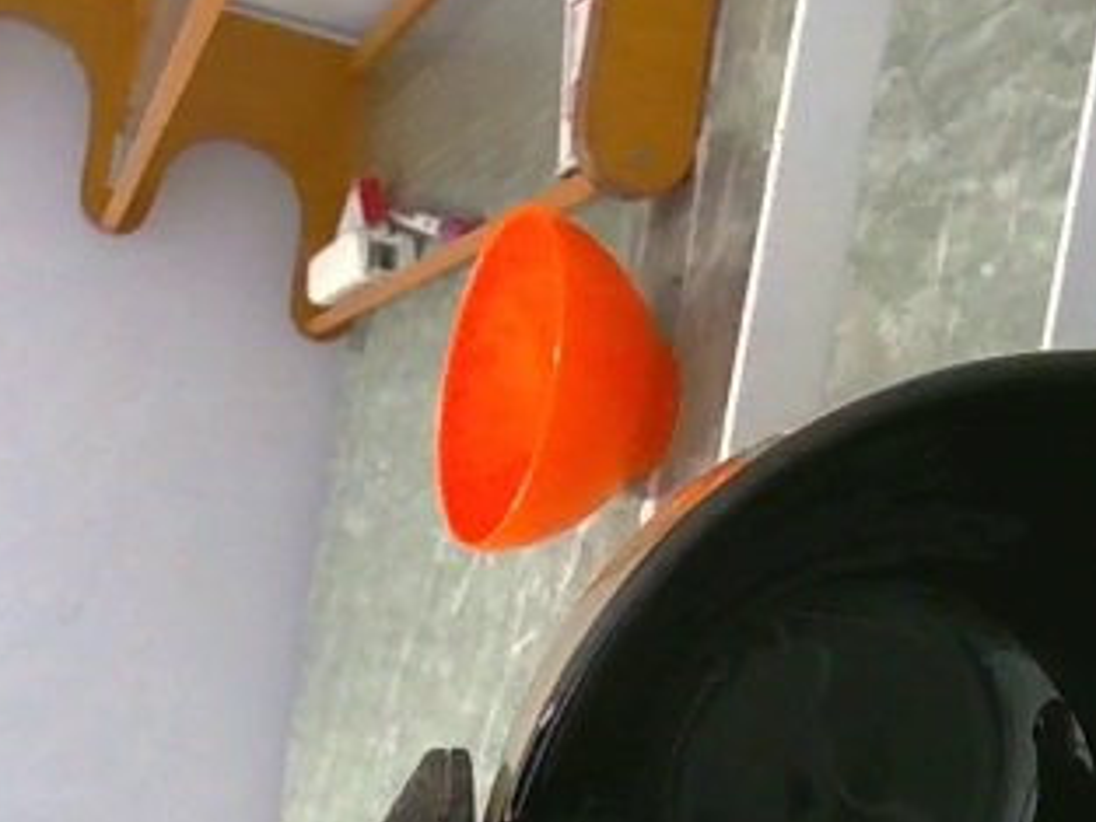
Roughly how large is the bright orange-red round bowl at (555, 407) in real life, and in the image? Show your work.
True size ≈ 9.8 cm
Opposite edges: (558, 215), (558, 533)
Size in pixels = 533 - 215 = 318 px
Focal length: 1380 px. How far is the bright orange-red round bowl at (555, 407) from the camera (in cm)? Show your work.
Depth = focal length · true size / size in pixels = 1380 · 9.8 / 318 = 42.5 cm
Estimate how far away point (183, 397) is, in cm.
90.2
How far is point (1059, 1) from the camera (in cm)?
30.2
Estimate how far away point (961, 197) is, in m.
0.328
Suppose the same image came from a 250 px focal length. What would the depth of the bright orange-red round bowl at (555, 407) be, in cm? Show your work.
Depth = focal length · true size / size in pixels = 250 · 9.8 / 318 = 7.7 cm
